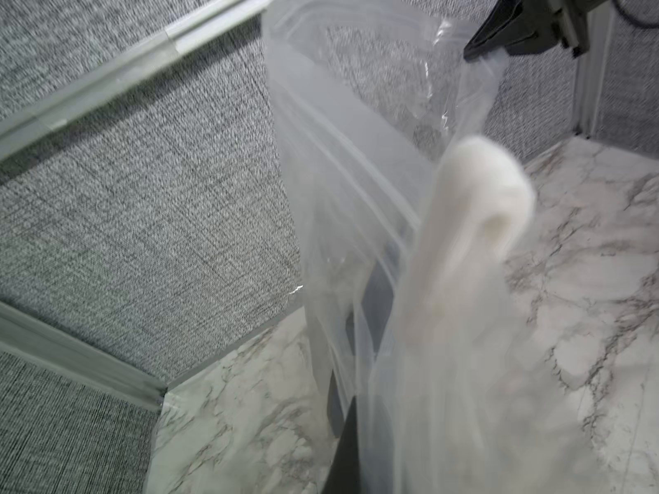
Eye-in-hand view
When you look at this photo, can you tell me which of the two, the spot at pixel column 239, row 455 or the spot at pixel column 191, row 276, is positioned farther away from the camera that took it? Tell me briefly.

That's the spot at pixel column 191, row 276.

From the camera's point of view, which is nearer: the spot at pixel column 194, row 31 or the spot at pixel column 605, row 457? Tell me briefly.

That would be the spot at pixel column 605, row 457.

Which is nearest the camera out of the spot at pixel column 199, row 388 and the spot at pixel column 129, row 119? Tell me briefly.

The spot at pixel column 129, row 119 is the nearer one.

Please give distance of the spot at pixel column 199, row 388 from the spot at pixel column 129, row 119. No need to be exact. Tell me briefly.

Roughly 47 cm.

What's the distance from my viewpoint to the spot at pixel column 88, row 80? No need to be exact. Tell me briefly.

That's 40 cm.

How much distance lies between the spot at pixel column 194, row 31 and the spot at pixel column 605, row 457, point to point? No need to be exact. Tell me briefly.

About 67 cm.

